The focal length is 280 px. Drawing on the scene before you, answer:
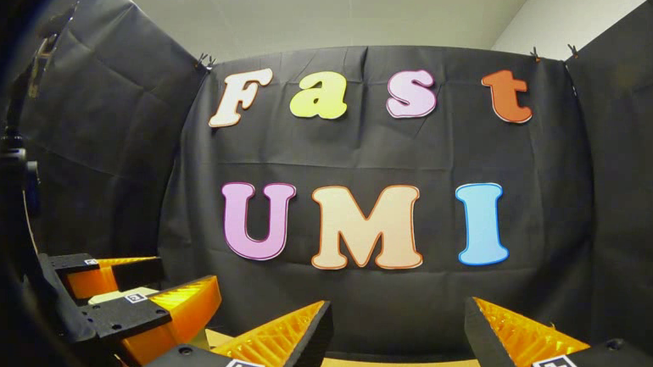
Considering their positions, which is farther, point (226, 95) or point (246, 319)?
point (226, 95)

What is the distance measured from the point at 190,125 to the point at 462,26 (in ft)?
8.034

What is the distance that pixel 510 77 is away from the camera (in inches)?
36.30

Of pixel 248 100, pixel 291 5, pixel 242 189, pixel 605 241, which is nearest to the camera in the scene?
pixel 605 241

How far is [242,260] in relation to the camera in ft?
3.370

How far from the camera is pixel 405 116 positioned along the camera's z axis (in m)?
1.022

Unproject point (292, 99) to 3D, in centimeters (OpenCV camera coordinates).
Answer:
(-16.9, -42.8, 121.9)

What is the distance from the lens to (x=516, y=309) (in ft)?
2.204

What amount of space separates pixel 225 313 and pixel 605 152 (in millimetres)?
1630

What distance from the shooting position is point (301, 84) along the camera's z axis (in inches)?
48.64

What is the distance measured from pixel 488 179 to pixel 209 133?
1.258m

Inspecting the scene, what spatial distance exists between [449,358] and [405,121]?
3.344 feet

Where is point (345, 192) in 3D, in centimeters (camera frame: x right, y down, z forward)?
(6.7, 3.6, 98.7)

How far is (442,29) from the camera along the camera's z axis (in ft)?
7.065

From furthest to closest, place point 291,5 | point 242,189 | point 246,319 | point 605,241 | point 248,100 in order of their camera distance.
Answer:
point 291,5
point 248,100
point 242,189
point 246,319
point 605,241

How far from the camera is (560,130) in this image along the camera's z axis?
76.5 centimetres

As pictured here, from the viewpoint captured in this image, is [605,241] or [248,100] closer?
[605,241]

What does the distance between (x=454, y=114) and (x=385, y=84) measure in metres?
0.335

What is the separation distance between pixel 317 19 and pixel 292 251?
8.091 feet

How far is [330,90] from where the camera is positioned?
117.7 cm

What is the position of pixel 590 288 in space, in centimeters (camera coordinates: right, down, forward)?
(89.6, 41.9, 57.8)

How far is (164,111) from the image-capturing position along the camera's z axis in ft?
4.122

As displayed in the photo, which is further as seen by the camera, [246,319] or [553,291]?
[246,319]
